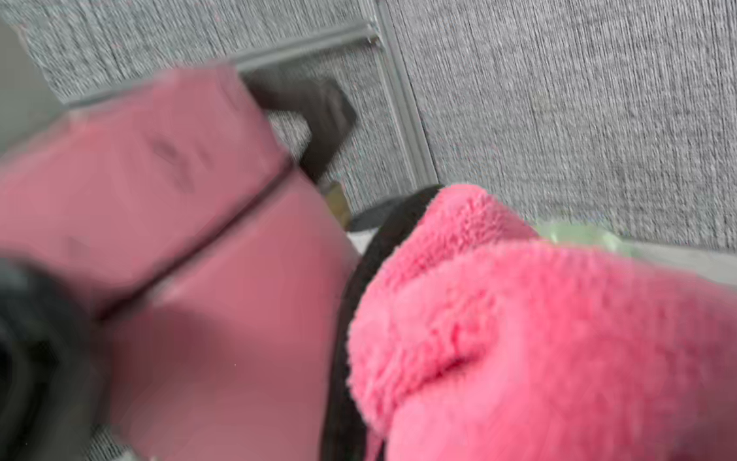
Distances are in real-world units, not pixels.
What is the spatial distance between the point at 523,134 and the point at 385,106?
0.279 m

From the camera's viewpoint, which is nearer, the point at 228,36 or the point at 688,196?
the point at 688,196

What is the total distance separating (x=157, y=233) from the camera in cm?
8.7

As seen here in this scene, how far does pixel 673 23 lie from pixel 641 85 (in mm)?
83

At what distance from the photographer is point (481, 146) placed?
0.798 metres

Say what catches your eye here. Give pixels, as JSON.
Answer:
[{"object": "pink thermos", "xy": [219, 320]}, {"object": "pink cloth", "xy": [585, 388]}]

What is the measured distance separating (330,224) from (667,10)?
543 mm

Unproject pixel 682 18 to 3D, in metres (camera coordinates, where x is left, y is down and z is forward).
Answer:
(-0.368, -0.230, 0.430)

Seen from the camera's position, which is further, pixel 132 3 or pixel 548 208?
pixel 548 208

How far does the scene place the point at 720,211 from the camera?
1.608 feet

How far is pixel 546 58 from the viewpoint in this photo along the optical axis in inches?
23.66

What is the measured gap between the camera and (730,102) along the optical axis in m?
0.429

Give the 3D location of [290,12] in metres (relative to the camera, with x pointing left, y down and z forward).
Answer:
(0.128, -0.342, 0.726)

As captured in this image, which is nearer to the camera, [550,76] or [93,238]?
[93,238]

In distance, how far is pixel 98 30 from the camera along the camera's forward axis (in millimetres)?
611

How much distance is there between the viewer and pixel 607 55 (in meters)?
0.523

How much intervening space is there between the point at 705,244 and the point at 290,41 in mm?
687

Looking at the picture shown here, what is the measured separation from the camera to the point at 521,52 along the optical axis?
631 mm
